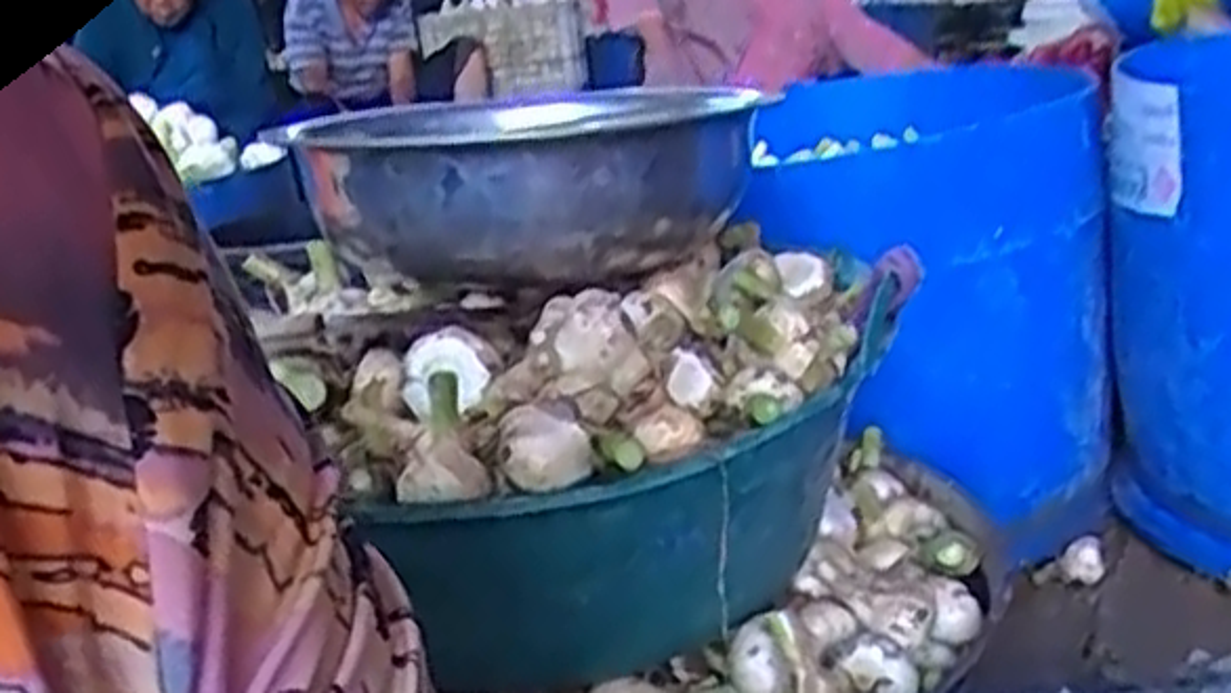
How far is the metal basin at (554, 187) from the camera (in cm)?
92.2
